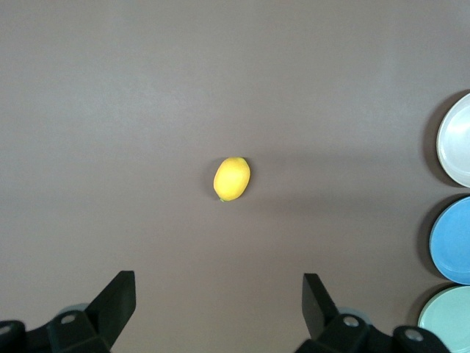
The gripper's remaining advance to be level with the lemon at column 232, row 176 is 35.5 centimeters.
